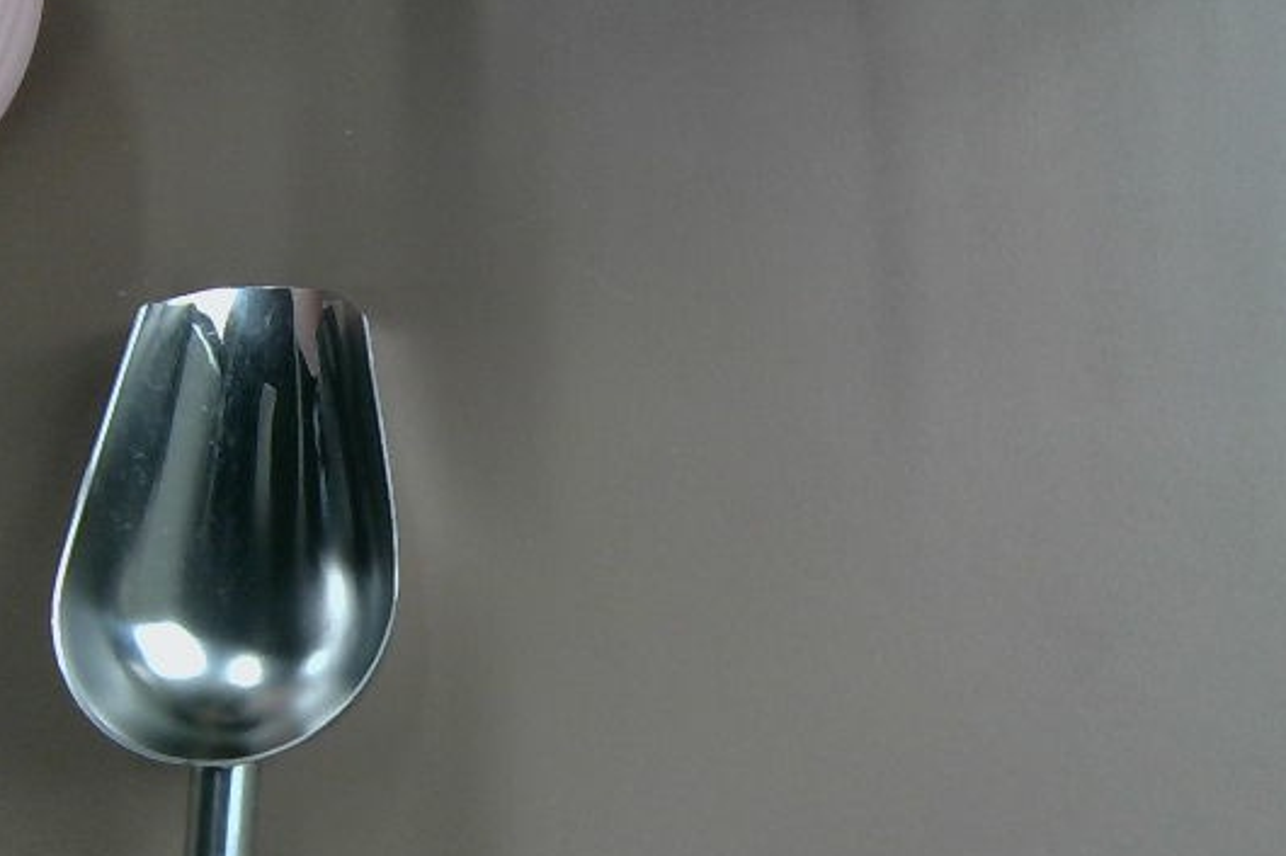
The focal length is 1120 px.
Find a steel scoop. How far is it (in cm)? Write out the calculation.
Position in the image: (224, 544)
Edges: (55, 632), (350, 702)
Size in pixels = √((350 − 55)² + (702 − 632)²) = 303 px
Physical size ≈ 8.6 cm
Depth = focal length × physical size ÷ size in pixels = 1120 × 8.6 ÷ 303 = 31.8 cm
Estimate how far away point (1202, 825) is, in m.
0.380
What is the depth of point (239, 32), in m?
0.368
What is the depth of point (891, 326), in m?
0.378
